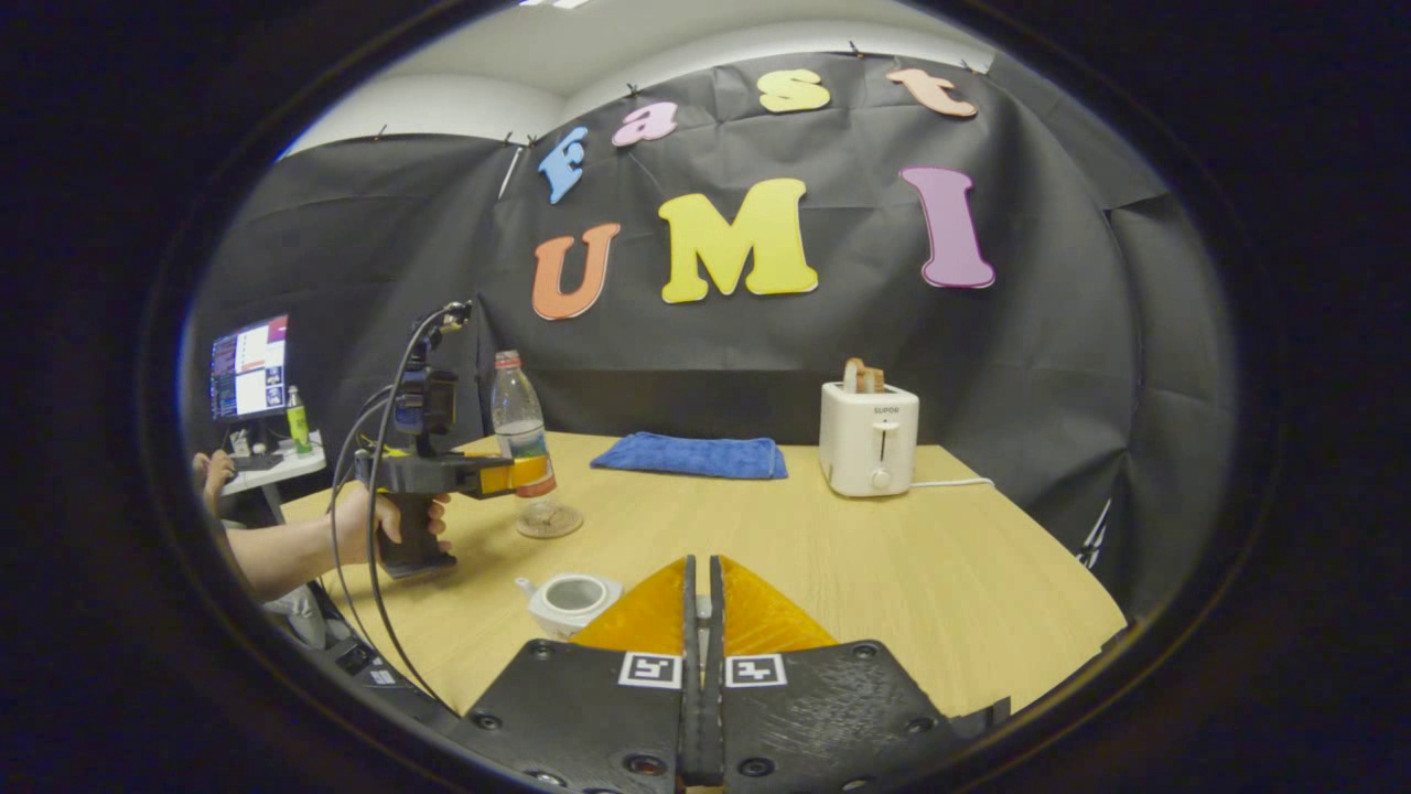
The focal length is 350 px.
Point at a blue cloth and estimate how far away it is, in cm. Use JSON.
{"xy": [732, 459], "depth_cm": 63.4}
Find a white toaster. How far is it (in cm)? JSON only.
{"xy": [869, 420], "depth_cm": 43.7}
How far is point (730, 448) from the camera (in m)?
0.693
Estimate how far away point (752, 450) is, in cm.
67.3
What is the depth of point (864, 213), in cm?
55.7
